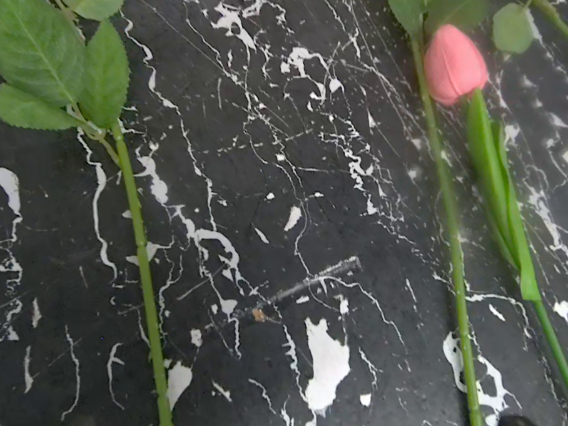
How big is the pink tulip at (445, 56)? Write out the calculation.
True size: about 4.0 cm
Edge pixels: (433, 36), (467, 93)
Size in pixels = sqrt((467 - 433)^2 + (93 - 36)^2) = 66 px
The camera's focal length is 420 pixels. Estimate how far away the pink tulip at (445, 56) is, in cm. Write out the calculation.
Depth = focal length * true size / size in pixels = 420 * 4.0 / 66 = 25.5 cm
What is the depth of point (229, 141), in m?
0.249
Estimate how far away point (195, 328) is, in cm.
21.1
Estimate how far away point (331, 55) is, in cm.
28.4
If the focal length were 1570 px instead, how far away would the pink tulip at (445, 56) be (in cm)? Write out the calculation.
Depth = focal length * true size / size in pixels = 1570 * 4.0 / 66 = 95.2 cm
